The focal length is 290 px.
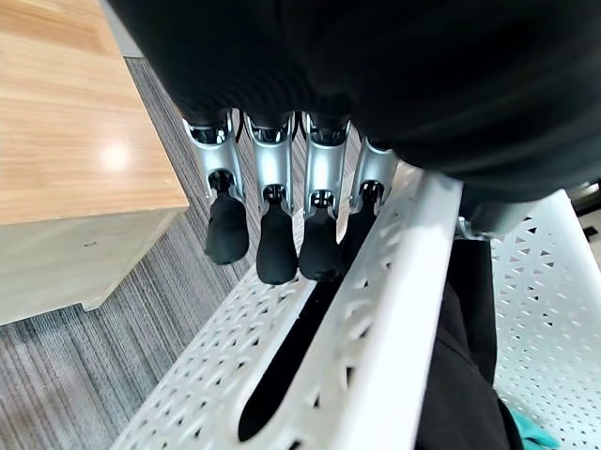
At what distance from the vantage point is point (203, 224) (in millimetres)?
801

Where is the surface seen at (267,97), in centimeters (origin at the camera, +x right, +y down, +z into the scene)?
(-0.9, -3.3, 6.7)

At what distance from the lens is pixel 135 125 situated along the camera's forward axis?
1.026 ft

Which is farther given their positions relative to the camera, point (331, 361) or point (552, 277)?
point (552, 277)

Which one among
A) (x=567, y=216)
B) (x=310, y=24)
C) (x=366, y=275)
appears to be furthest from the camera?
(x=567, y=216)

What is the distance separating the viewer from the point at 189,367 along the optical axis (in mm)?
153

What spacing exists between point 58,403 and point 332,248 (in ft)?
2.096

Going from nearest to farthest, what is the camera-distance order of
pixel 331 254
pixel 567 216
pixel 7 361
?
pixel 331 254, pixel 567 216, pixel 7 361

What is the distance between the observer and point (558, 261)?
0.509ft

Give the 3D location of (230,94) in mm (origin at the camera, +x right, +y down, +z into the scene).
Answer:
(-17, -34, 67)

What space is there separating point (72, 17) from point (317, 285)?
41.7cm

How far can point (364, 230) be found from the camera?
11.2cm

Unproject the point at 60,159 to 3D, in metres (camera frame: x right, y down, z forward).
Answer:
(-0.211, -0.071, 0.250)

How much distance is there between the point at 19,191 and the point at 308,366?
28.0cm

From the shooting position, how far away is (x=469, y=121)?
6.0cm

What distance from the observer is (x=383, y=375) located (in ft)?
0.174

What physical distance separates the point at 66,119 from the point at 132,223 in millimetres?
109

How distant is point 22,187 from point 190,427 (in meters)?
0.244

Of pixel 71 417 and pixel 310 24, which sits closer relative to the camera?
pixel 310 24

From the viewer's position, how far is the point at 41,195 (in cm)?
23.3

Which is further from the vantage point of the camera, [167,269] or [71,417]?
[167,269]

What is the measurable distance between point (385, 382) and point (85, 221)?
1.001 feet

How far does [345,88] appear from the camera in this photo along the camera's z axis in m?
0.061
